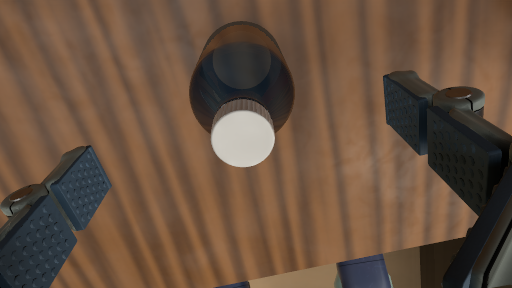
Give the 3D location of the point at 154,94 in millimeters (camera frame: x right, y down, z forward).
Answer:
(-94, -46, 330)

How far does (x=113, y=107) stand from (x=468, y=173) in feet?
0.998

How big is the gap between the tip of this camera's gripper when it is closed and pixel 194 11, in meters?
0.172

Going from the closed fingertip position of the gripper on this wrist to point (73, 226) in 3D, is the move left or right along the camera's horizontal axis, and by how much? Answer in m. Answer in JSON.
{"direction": "left", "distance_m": 0.069}

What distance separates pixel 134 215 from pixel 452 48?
357 millimetres

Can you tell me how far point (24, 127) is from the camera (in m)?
0.340

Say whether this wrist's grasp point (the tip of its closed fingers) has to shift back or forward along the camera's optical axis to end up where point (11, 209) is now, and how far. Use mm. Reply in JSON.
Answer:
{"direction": "back", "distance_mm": 40}

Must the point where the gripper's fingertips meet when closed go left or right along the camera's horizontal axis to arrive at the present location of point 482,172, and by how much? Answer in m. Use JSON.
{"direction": "right", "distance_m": 0.071}

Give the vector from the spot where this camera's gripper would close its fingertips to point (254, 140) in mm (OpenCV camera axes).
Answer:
(7, 3, 7)

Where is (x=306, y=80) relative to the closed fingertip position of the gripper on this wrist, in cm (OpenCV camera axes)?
(5.5, -5.4, 16.0)

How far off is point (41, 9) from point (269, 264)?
348mm

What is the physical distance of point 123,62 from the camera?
31.6cm

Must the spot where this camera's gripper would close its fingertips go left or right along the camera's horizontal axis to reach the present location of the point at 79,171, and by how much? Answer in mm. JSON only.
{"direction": "left", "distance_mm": 68}

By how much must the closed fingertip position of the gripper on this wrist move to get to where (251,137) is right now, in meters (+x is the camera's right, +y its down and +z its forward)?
(0.006, 0.002, 0.006)

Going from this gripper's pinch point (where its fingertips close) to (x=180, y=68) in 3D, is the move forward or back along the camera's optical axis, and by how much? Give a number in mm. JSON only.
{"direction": "forward", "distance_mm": 150}

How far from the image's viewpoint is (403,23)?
310mm

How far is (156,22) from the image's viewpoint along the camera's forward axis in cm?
30.2

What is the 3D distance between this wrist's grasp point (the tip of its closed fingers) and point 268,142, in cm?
1.7

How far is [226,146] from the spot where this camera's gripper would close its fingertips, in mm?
12

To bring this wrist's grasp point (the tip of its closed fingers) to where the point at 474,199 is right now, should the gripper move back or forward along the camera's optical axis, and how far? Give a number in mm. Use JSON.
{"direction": "back", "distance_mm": 63}
